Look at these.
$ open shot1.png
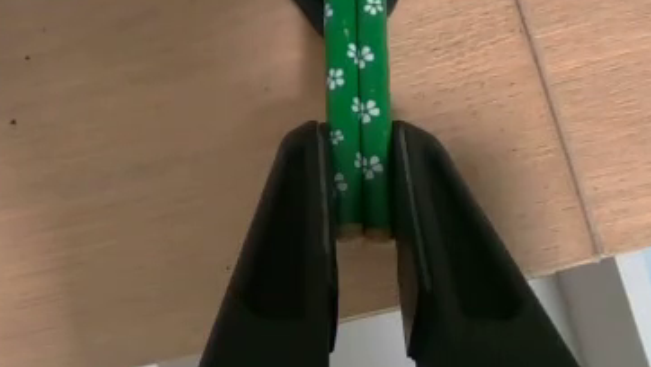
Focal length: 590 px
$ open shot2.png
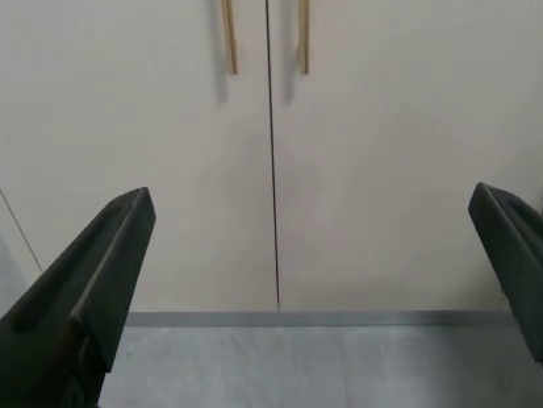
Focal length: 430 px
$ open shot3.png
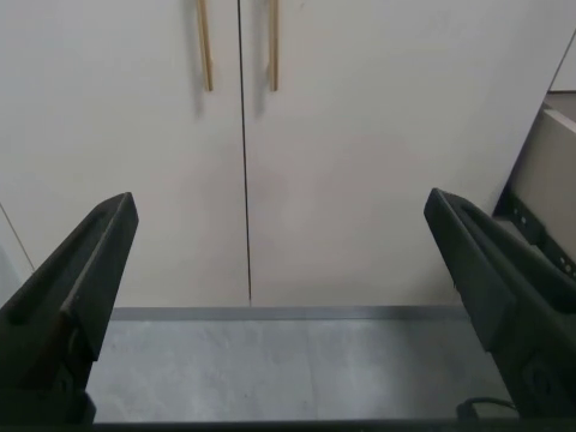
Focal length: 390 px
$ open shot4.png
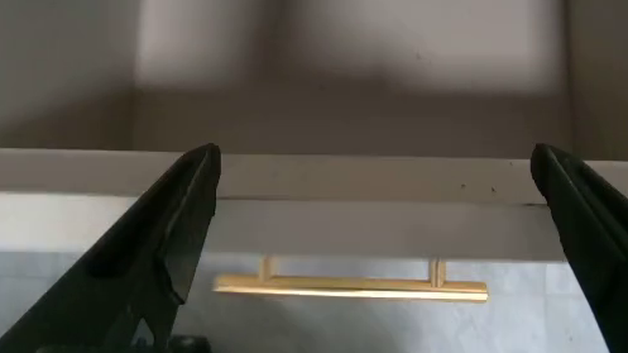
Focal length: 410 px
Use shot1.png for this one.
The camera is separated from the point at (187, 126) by 6.0 inches.
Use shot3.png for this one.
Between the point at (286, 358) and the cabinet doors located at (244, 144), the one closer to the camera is the cabinet doors located at (244, 144).
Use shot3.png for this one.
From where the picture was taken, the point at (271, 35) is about 16.1 inches away.
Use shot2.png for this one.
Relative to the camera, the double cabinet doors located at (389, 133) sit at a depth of 20.4 inches.
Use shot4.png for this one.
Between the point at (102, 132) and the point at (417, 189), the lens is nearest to the point at (417, 189).
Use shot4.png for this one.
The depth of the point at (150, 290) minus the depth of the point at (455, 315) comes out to -7.7 inches.
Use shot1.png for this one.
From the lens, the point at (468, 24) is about 5.6 inches away.
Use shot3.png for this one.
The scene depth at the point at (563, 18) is 17.6 inches.
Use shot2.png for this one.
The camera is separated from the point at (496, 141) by 20.5 inches.
